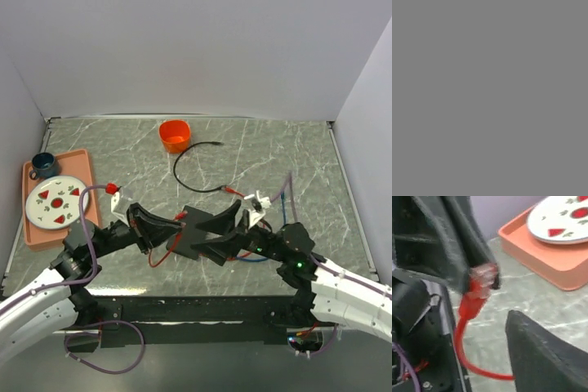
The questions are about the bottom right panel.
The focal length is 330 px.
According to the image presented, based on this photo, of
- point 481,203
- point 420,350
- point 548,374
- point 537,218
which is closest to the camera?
point 548,374

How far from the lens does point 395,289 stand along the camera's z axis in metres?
0.466

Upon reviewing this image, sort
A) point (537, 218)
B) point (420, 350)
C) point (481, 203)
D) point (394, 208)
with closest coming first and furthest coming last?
point (394, 208) < point (420, 350) < point (537, 218) < point (481, 203)

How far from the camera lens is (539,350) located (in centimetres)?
10.0

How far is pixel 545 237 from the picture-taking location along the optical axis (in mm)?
628

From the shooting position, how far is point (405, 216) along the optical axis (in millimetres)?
215

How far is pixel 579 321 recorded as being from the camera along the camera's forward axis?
0.499m

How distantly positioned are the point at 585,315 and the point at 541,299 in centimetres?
8.1

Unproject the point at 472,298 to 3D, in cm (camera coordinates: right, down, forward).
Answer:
(-1.0, 0.3, 17.4)

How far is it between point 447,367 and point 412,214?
33.5cm

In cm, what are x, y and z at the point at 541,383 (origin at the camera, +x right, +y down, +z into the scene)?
(1.4, 2.5, 9.7)

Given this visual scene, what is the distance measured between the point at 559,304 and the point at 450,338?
182 mm

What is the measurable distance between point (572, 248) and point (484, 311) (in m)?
0.189

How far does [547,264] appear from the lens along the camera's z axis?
561mm

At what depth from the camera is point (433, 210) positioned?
184 millimetres

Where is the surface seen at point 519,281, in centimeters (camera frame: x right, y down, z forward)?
(5.2, -2.3, 61.5)

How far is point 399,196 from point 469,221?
58 mm

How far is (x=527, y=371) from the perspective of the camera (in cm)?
11.3

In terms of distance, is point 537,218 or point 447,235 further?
point 537,218

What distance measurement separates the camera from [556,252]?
61.2cm

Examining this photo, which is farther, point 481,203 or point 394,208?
point 481,203

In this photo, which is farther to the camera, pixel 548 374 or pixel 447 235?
pixel 447 235

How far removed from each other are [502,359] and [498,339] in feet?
0.131
